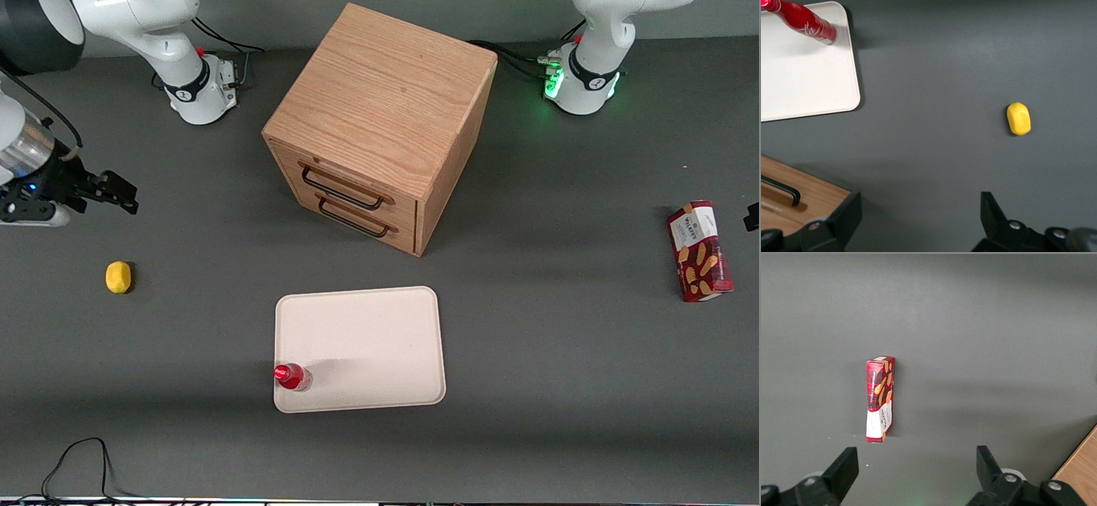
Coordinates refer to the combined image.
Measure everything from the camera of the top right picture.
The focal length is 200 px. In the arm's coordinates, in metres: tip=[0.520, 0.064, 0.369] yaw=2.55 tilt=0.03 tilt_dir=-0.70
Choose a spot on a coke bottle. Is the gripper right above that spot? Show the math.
Coke bottle: at (807, 23)
Going straight down, the gripper lands at: (932, 128)
Gap right in the image ≈ -0.236 m
Gap up in the image ≈ 0.227 m
Image right, in the arm's axes = (cos(yaw), sin(yaw)) = (cos(2.55), sin(2.55)) = (-0.830, 0.558)
Image up, in the arm's axes = (-sin(yaw), cos(yaw)) = (-0.558, -0.830)
Move = gap right · image right + gap up · image up = -0.236 · (-0.830, 0.558) + 0.227 · (-0.558, -0.830) = (0.069, -0.320) m
New position = tip + move = (0.520, 0.064) + (0.069, -0.320) = (0.589, -0.256) m
Distance to move = √(0.069² + (-0.320)²) = 0.327 m
Lined up (within 0.02 m)? 0.327 ≥ 0.02, so no
